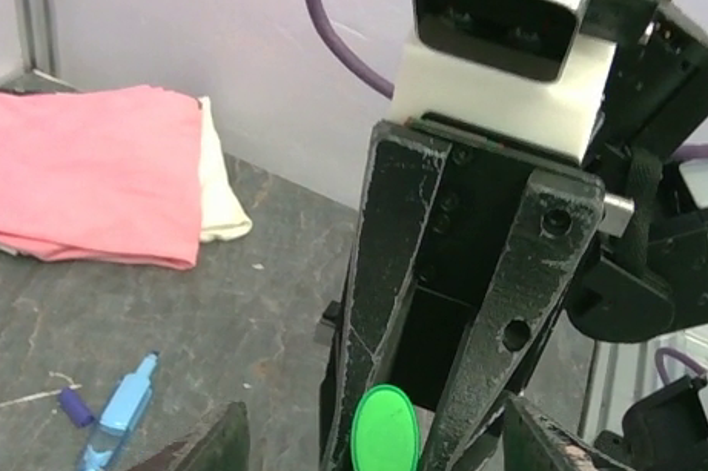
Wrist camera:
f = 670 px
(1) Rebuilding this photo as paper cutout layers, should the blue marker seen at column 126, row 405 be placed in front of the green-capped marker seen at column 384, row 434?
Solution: no
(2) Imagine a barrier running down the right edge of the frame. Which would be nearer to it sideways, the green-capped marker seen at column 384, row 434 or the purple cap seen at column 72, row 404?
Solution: the green-capped marker
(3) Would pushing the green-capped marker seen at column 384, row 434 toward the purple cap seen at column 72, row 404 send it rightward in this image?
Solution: no
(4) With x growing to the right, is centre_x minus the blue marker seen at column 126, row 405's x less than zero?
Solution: no
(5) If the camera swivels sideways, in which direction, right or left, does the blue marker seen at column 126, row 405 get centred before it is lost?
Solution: left
